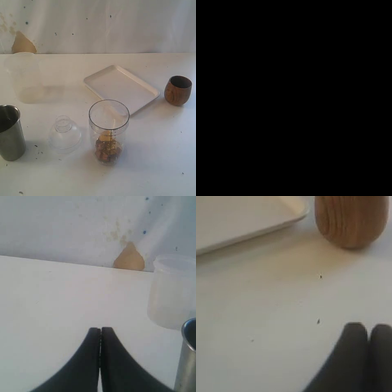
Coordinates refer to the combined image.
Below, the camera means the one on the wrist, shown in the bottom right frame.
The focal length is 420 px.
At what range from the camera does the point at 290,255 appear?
17.12 inches

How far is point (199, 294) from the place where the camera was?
0.394 metres

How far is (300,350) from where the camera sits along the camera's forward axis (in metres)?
0.340

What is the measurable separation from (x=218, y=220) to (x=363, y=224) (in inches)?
6.68

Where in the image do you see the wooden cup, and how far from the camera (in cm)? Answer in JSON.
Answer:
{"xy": [352, 202], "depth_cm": 38.6}

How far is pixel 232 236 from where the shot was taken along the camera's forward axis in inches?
17.17

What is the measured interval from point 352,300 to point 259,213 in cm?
17.3

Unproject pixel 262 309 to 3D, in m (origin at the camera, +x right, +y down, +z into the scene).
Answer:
(-0.026, 0.013, 0.376)

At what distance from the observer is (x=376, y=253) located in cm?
43.1

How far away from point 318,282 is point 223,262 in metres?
0.097

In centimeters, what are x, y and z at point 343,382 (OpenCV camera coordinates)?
(1.0, 1.8, 8.6)

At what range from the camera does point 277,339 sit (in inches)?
13.76

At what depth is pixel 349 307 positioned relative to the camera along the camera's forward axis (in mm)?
372

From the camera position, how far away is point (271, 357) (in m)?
0.336

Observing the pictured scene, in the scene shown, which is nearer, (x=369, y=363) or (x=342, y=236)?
(x=369, y=363)

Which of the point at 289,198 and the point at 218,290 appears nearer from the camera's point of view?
the point at 218,290

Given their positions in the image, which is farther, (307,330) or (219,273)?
(219,273)

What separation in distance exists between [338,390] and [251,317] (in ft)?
0.948
